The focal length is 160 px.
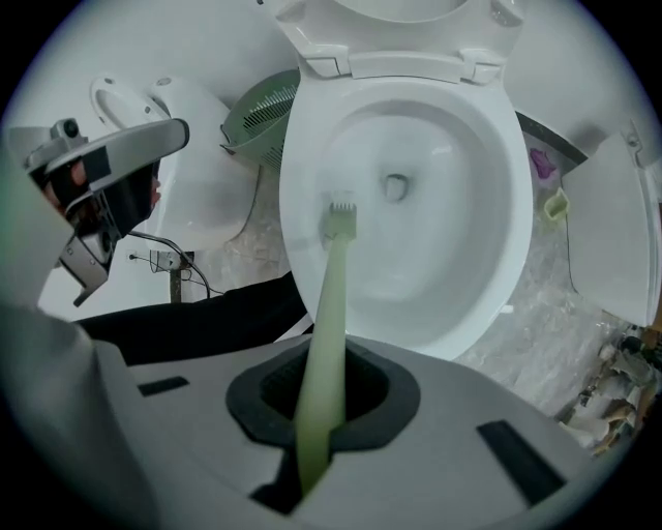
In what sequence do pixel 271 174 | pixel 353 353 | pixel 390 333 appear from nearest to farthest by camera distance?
pixel 353 353 → pixel 390 333 → pixel 271 174

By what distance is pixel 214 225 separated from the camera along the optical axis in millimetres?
552

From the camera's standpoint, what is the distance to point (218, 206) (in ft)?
1.72

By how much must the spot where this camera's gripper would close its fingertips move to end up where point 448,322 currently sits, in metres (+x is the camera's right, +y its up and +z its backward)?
(0.148, -0.020, -0.047)

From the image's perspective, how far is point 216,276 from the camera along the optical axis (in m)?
0.82

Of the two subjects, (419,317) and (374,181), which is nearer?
(419,317)

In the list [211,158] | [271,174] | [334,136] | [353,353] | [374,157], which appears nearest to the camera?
[353,353]

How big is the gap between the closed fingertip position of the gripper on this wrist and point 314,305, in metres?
0.08

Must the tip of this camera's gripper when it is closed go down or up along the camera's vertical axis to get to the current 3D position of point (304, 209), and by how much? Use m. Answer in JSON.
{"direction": "up", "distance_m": 0.122}

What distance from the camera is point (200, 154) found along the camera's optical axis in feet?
1.20

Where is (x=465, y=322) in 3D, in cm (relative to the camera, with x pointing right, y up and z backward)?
(15.5, -7.0, -13.9)

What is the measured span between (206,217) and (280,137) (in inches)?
15.80

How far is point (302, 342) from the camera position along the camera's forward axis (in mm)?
94

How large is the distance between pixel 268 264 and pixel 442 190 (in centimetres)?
69.5

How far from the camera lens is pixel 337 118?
0.684 feet

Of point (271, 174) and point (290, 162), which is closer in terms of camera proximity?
point (290, 162)

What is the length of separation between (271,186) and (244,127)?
294 mm

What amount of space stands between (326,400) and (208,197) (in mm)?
664

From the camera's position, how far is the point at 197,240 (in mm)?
529

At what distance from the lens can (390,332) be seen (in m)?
0.19

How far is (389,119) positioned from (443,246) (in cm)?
28.6

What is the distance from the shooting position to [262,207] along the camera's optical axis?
707mm

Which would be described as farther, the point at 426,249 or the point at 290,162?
the point at 426,249

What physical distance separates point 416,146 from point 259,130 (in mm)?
676

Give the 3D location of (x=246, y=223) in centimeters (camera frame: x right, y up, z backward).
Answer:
(-42.8, 19.5, -73.5)

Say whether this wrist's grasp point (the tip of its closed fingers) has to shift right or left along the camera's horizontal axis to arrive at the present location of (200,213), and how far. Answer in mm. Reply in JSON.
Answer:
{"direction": "left", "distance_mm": 464}

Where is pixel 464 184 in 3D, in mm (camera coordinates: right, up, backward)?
(255, 145, -224)
